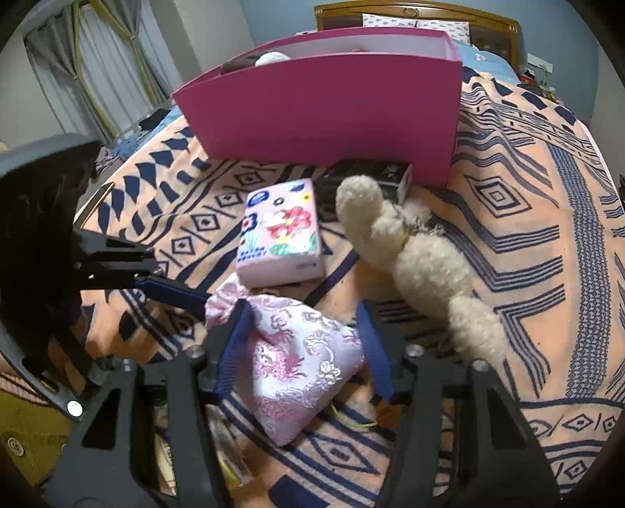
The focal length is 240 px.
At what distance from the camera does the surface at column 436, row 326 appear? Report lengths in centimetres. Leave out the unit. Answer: 11.6
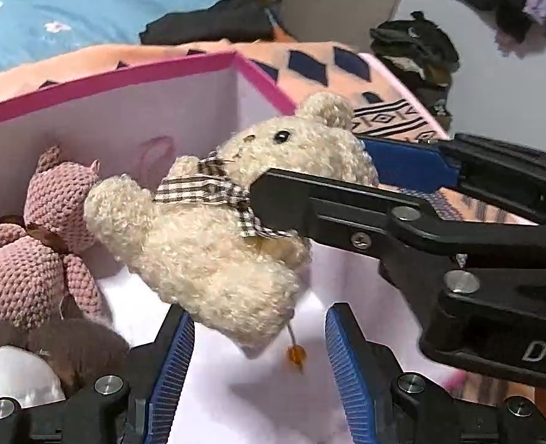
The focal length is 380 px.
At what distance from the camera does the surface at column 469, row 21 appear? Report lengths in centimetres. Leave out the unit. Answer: 126.5
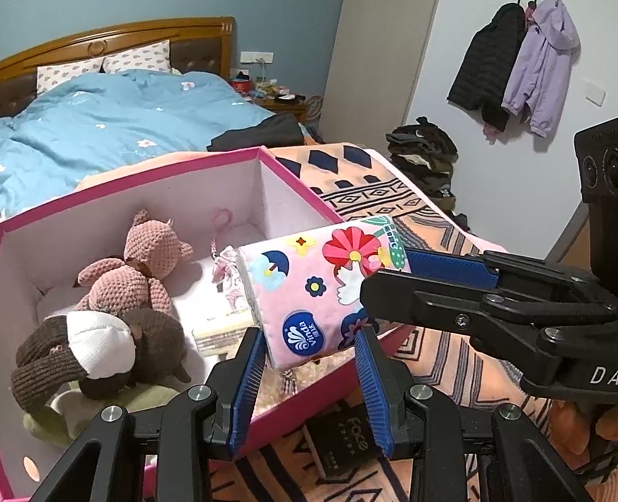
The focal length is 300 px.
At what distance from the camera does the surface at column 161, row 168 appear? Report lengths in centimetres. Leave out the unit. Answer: 25.8
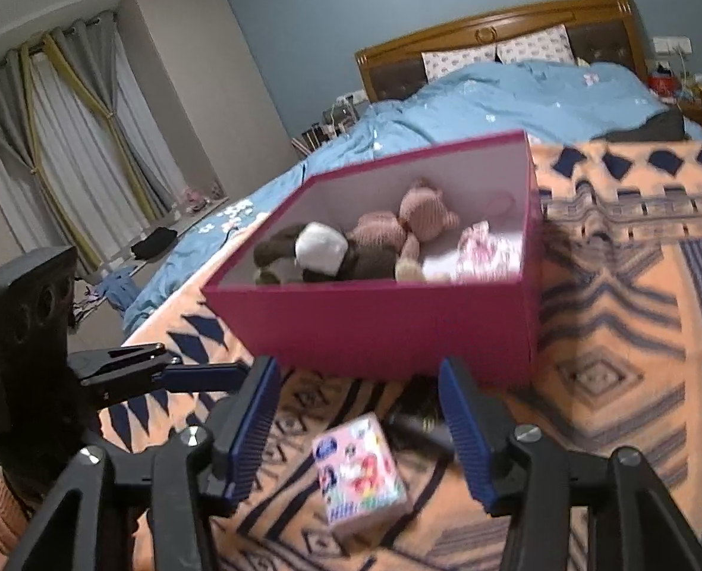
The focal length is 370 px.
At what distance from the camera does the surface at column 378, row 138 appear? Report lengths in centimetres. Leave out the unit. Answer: 135.5
